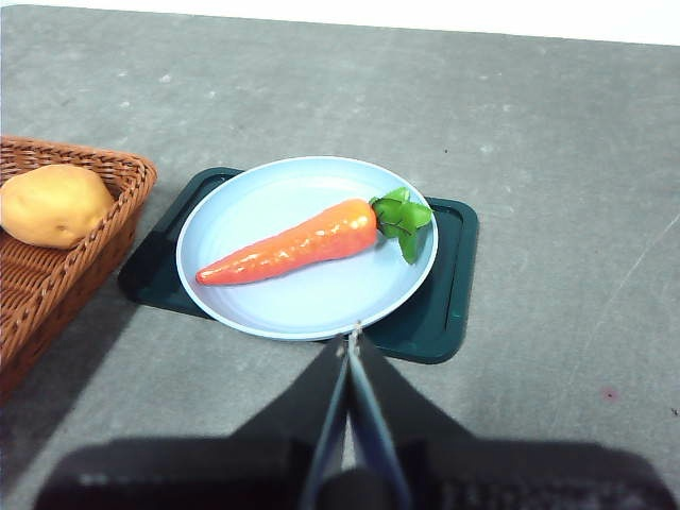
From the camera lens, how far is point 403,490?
0.230 ft

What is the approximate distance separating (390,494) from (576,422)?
257mm

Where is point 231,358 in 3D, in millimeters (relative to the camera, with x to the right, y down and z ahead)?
(-81, 72, 330)

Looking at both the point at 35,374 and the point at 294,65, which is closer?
the point at 35,374

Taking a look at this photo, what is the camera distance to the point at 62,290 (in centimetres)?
29.7

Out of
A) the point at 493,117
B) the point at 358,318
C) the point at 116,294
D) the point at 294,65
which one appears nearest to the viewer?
the point at 358,318

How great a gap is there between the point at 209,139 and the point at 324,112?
0.426 feet

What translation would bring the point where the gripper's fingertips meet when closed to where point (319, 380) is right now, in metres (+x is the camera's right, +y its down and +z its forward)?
(-0.007, -0.003, -0.024)

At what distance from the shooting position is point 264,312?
0.343 m

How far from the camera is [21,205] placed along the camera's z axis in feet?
1.126

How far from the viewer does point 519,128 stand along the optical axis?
1.649 feet

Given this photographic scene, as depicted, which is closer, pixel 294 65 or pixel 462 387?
pixel 462 387

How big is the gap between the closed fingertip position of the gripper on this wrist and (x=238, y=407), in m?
0.207

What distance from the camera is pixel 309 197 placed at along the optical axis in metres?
0.420

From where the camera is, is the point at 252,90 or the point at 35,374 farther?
the point at 252,90

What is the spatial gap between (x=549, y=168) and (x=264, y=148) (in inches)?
11.12

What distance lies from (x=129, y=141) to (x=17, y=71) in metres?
0.272

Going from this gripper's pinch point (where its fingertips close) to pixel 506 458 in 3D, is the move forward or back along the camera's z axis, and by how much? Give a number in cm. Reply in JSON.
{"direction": "back", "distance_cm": 6.8}

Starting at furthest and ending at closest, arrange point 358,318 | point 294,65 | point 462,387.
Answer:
1. point 294,65
2. point 358,318
3. point 462,387

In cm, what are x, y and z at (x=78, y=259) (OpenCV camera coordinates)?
(-17.3, 0.4, 30.9)

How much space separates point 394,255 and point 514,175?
0.519 feet

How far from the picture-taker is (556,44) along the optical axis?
0.628 meters

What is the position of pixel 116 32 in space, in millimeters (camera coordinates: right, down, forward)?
(-342, -326, 709)

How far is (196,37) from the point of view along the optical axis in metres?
0.687

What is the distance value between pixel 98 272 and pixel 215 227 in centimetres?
9.1

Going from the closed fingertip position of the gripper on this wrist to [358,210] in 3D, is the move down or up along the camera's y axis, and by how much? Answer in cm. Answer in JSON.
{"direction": "up", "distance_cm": 6.2}

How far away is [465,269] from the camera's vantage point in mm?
366
